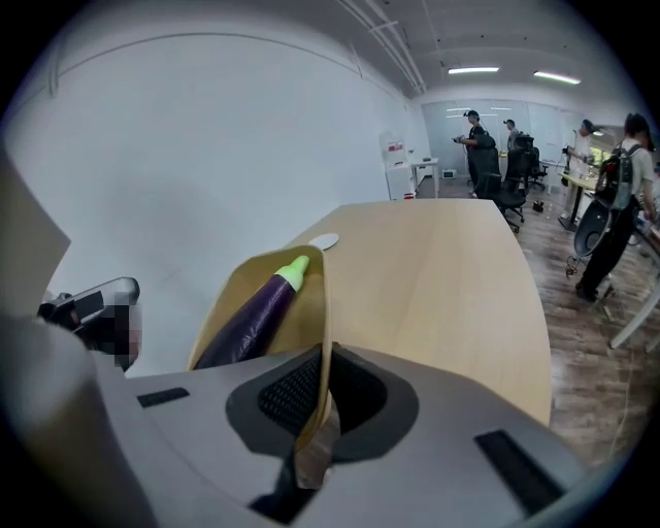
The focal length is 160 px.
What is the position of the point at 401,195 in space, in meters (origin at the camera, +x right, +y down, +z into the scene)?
(0.897, -0.877, 1.785)

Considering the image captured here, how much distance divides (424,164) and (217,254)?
121.53 inches

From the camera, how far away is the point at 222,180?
0.538 meters

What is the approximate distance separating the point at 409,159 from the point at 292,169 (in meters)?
2.718

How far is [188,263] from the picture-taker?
49.2cm

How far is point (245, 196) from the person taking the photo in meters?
0.632

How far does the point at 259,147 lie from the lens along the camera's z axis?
24.48 inches

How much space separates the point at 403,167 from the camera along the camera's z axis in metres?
1.579

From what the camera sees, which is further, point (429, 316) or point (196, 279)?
point (196, 279)

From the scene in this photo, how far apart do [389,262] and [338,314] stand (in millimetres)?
222

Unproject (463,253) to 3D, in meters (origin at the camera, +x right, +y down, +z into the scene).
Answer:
(0.391, -0.033, 0.378)

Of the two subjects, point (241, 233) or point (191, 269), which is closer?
point (191, 269)

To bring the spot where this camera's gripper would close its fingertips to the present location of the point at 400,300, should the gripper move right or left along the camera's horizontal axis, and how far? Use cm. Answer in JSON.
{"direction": "right", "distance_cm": 16.8}

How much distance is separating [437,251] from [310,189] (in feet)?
2.606

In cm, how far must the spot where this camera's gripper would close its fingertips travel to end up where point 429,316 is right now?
28.0

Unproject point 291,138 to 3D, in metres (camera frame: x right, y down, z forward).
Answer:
(-0.228, -0.724, 0.739)

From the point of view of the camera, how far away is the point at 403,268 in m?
0.417

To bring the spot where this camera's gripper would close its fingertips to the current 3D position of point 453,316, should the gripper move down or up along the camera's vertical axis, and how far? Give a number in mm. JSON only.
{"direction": "down", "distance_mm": 52}

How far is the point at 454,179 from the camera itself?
3399 millimetres

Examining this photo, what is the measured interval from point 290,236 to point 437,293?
0.750 m

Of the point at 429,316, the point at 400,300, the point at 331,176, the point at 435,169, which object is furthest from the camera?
the point at 435,169

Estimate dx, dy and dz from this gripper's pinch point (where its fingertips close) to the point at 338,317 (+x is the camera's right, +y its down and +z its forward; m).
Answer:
(0.026, 0.072, 0.252)

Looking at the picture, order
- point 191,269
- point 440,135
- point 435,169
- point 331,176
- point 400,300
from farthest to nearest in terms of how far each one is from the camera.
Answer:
point 440,135 → point 435,169 → point 331,176 → point 191,269 → point 400,300

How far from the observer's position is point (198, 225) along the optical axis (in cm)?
50.4

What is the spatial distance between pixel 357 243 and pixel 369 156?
4.420 ft

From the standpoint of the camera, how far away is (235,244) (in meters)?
0.636

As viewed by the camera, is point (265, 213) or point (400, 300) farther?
point (265, 213)
